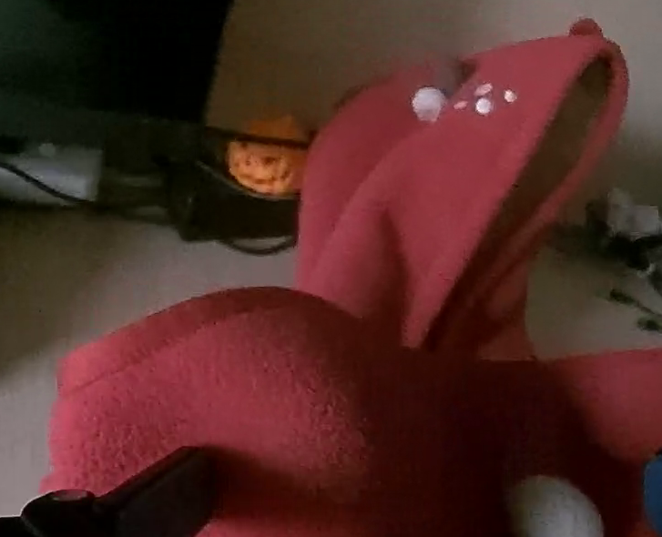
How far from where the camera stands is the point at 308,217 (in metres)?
0.318

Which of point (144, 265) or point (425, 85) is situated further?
point (144, 265)

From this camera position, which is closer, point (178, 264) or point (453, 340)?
point (453, 340)

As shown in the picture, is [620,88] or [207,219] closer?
[620,88]

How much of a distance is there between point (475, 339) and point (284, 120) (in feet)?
0.619

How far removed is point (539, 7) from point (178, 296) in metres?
0.311

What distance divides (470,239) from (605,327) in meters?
0.243

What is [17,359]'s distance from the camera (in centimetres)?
29.7

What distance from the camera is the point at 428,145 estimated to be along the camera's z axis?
308mm

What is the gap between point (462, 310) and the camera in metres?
0.326

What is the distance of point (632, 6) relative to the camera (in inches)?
17.89

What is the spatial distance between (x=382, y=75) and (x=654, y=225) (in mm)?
280

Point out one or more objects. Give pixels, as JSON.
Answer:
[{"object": "red hooded garment", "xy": [334, 408]}]

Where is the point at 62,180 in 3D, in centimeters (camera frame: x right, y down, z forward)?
(-16.3, -5.2, 38.9)

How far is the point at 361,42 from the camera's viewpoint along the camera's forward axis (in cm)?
43.5

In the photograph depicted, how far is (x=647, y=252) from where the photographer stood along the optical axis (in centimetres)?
54.8

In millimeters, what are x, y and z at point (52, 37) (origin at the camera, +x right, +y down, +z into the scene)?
(-130, -104, 282)

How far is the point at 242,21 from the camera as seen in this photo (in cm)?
40.8
